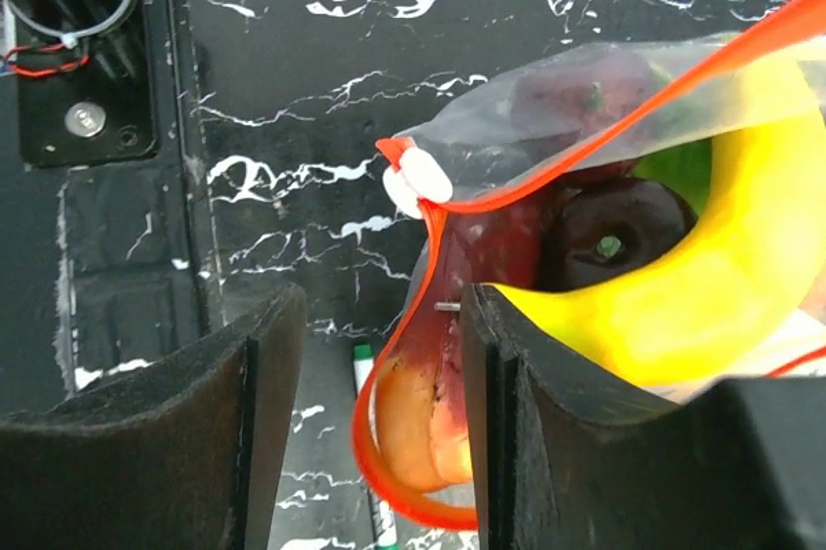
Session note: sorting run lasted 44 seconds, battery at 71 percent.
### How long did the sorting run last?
The sorting run lasted 44 seconds.

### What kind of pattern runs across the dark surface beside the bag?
It has irregular white veins, like marble.

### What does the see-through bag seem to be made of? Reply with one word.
Plastic

### Do we move right or left to line up with the spot @ 616,227?
right

### How far past the fingertips, in the pointing direction, is the spot @ 616,227?
3.8 cm

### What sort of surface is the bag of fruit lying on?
A black marble-look surface

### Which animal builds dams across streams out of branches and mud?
The beaver

